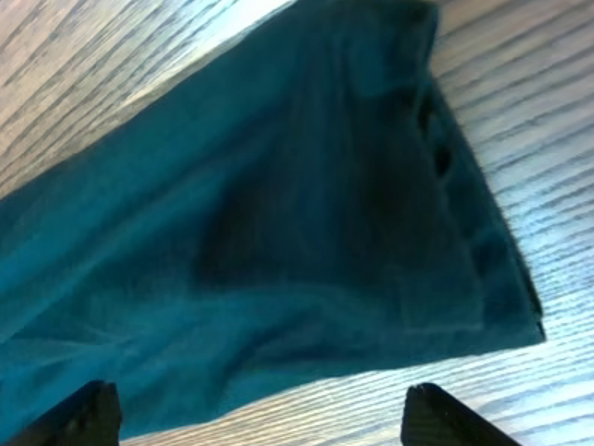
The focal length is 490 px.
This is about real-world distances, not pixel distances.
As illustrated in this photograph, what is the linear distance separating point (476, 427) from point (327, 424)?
151mm

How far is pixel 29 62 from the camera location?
14.9 centimetres

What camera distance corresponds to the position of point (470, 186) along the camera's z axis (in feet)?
0.475

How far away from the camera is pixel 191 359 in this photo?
7.76 inches

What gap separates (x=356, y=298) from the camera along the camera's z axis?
15.5cm

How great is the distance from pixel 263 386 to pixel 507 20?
149mm

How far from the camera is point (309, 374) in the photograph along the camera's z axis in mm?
185

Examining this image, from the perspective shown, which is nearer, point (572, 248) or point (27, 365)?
point (572, 248)

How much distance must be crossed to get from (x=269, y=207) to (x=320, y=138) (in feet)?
0.088

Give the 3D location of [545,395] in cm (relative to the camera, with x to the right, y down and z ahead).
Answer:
(9.1, 6.4, 18.5)

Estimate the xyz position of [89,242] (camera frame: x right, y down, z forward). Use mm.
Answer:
(-72, 7, 163)

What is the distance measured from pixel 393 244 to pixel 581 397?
0.329 feet

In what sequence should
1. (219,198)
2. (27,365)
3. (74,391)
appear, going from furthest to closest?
(74,391) → (27,365) → (219,198)

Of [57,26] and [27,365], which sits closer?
[57,26]

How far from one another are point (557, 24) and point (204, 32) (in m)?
0.091

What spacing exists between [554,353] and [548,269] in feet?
0.119

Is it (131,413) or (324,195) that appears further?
(131,413)

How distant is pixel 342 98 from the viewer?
13.4cm

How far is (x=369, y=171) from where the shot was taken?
14.2 centimetres

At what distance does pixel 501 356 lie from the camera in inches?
7.06

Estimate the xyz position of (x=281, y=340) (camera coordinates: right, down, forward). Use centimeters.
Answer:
(-0.6, 4.3, 18.0)

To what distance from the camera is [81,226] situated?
0.161 meters

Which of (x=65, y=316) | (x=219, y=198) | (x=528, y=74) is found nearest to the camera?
(x=528, y=74)
